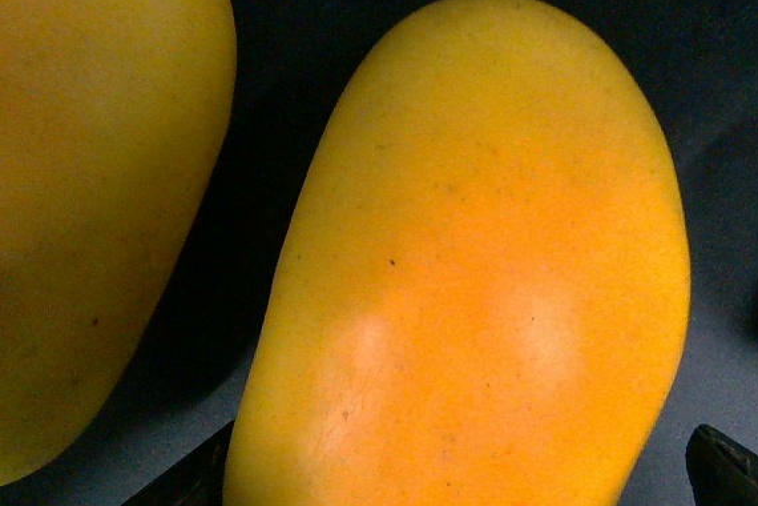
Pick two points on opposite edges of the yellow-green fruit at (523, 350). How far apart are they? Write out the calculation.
Real span ~ 5.7 cm
Edges: (274, 284), (667, 389)
Apparent span = sqrt((667 - 274)**2 + (389 - 284)**2) = 407 px
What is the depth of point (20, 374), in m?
0.070
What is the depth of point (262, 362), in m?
0.074
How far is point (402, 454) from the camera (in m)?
0.066
